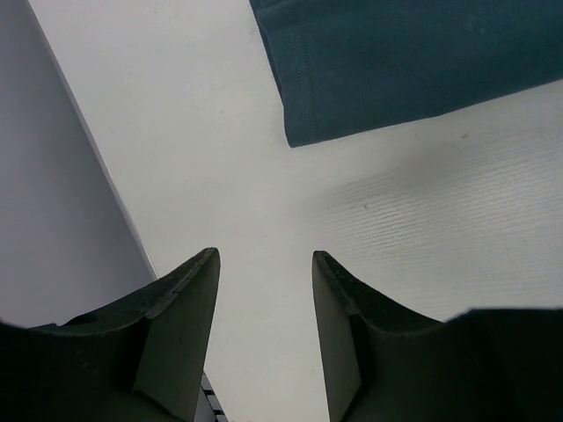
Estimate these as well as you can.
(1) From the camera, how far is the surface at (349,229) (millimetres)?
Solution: about 250 mm
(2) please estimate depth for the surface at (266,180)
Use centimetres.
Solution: about 26.3 cm
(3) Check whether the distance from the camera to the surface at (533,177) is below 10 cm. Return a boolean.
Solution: false
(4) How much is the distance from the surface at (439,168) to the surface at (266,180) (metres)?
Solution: about 0.121 m
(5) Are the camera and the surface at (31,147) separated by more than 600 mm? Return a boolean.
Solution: false
